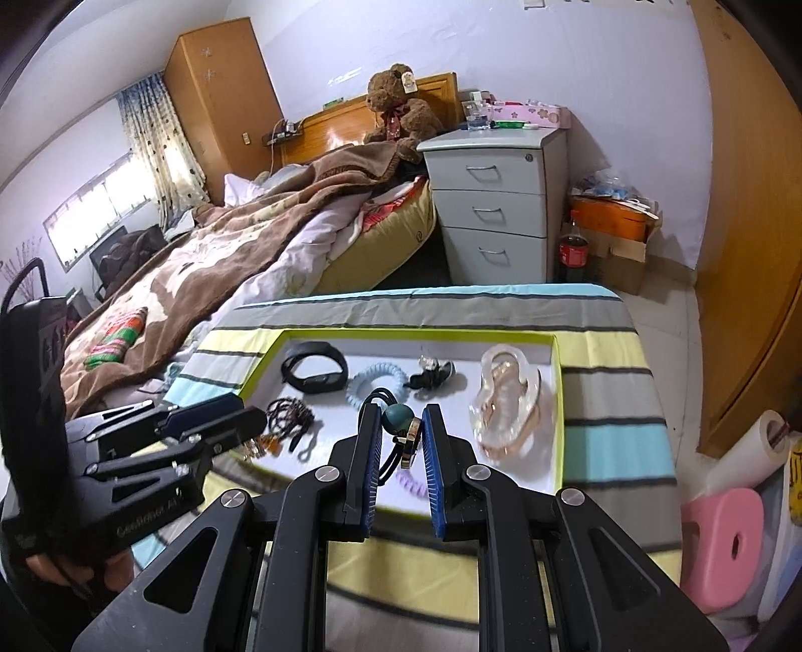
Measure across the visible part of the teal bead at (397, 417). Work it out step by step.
True size: about 1.3 cm
Opposite edges: (389, 433), (404, 404)
Apparent size = sqrt((404 - 389)^2 + (433 - 404)^2) = 33 px
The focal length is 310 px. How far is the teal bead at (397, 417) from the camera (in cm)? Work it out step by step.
Depth = focal length * true size / apparent size = 310 * 1.3 / 33 = 12.2 cm
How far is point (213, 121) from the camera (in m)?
1.416
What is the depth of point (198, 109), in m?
1.385
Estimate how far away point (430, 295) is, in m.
0.359
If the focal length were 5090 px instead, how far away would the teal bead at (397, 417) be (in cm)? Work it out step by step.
Depth = focal length * true size / apparent size = 5090 * 1.3 / 33 = 200.5 cm
